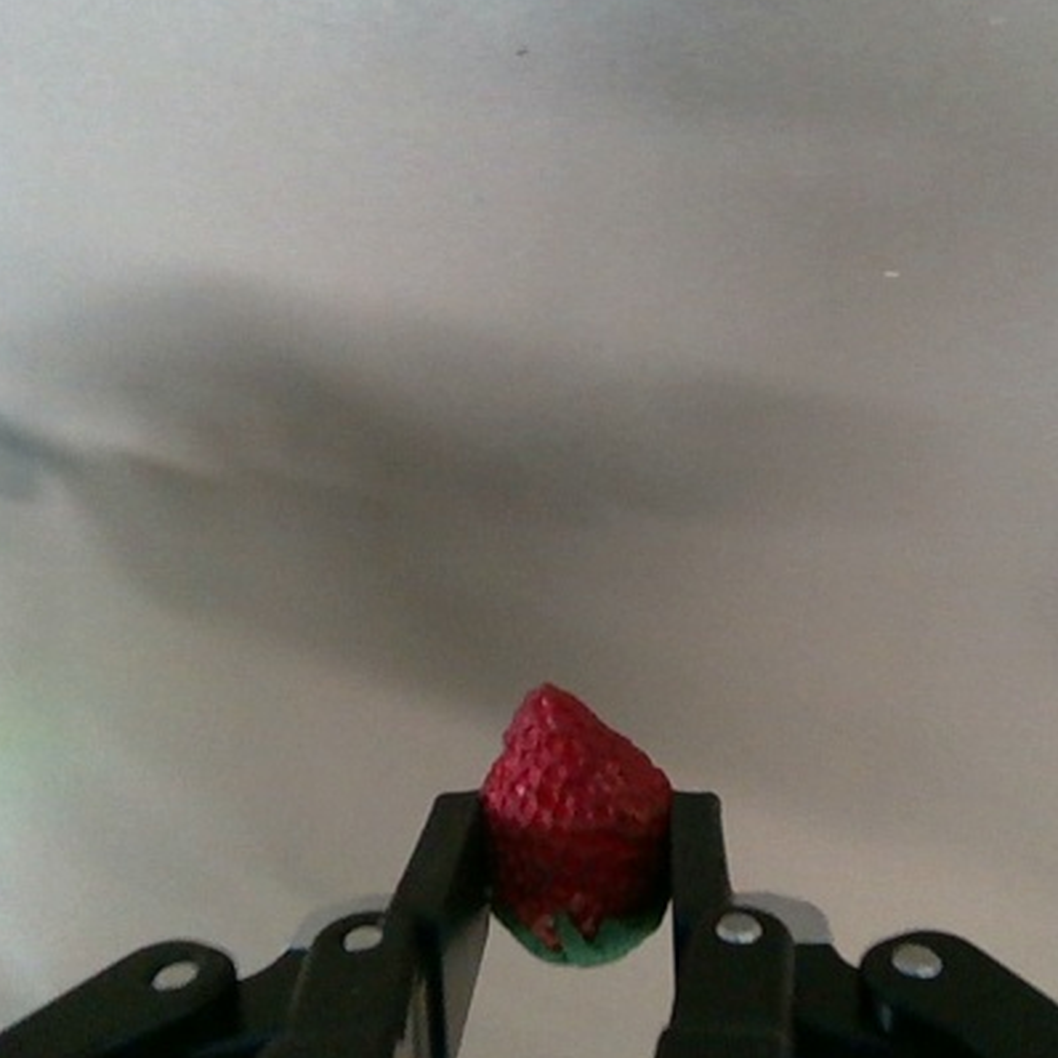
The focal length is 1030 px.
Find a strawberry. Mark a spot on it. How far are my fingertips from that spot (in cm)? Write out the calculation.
Where the fingertips would meet: pixel (577, 846), depth ~ 16.4 cm
Strawberry: pixel (575, 801), depth ~ 14.8 cm
Forward = object depth - fingertip depth = 14.8 - 16.4 = -1.6 cm
Right of the fingertips ~ 0.1 cm
Down from the fingertips ~ -1.2 cm
Straight-line distance = sqrt(forward**2 + right**2 + down**2) = sqrt((-1.6)**2 + 0.1**2 + (-1.2)**2) = 2.0 cm
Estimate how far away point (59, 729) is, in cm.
47.4
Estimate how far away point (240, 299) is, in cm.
31.9
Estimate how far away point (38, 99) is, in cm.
31.9
